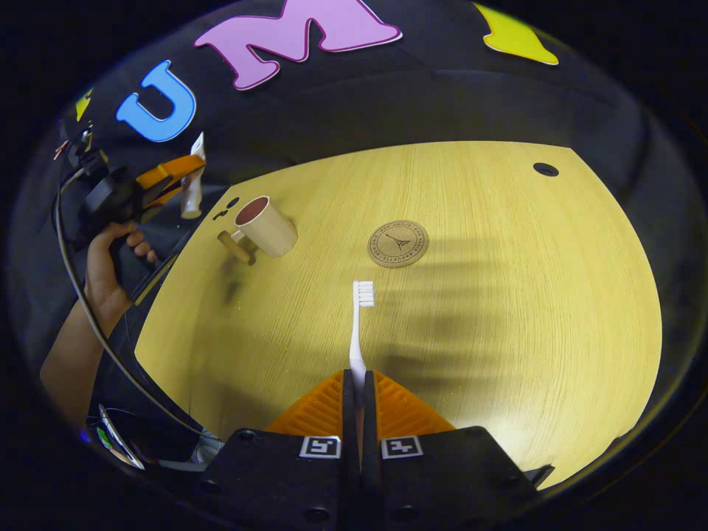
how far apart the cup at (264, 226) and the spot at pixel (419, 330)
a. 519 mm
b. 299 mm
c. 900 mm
b. 299 mm
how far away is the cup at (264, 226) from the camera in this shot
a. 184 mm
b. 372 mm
b. 372 mm
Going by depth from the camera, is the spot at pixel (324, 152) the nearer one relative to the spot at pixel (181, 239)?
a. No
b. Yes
b. Yes
